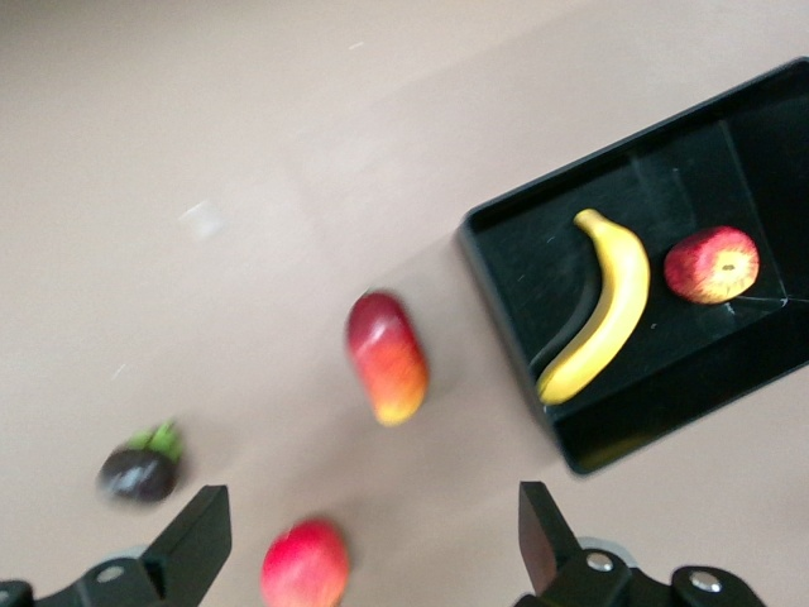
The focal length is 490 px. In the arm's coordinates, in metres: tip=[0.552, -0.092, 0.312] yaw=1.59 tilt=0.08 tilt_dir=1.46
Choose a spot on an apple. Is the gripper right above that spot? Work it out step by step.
Apple: at (712, 266)
Going straight down, the gripper lands at: (372, 351)
Gap right in the image ≈ 0.310 m
Gap up in the image ≈ 0.067 m
Image right, in the arm's axes = (cos(yaw), sin(yaw)) = (cos(1.59), sin(1.59)) = (-0.019, 1.000)
Image up, in the arm's axes = (-sin(yaw), cos(yaw)) = (-1.000, -0.019)
Move = gap right × image right + gap up × image up = 0.310 × (-0.019, 1.000) + 0.067 × (-1.000, -0.019) = (-0.073, 0.309) m
Target = tip + move = (0.552, -0.092) + (-0.073, 0.309) = (0.479, 0.217) m
Distance to move = √((-0.073)² + 0.309²) = 0.318 m
Lined up (within 0.02 m)? 0.318 ≥ 0.02, so no
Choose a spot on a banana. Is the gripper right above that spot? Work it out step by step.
Banana: at (611, 325)
Going straight down, the gripper lands at: (372, 351)
Gap right in the image ≈ 0.222 m
Gap up in the image ≈ 0.014 m
Image right, in the arm's axes = (cos(yaw), sin(yaw)) = (cos(1.59), sin(1.59)) = (-0.019, 1.000)
Image up, in the arm's axes = (-sin(yaw), cos(yaw)) = (-1.000, -0.019)
Move = gap right × image right + gap up × image up = 0.222 × (-0.019, 1.000) + 0.014 × (-1.000, -0.019) = (-0.018, 0.222) m
Target = tip + move = (0.552, -0.092) + (-0.018, 0.222) = (0.534, 0.130) m
Distance to move = √((-0.018)² + 0.222²) = 0.223 m
Lined up (within 0.02 m)? 0.223 ≥ 0.02, so no
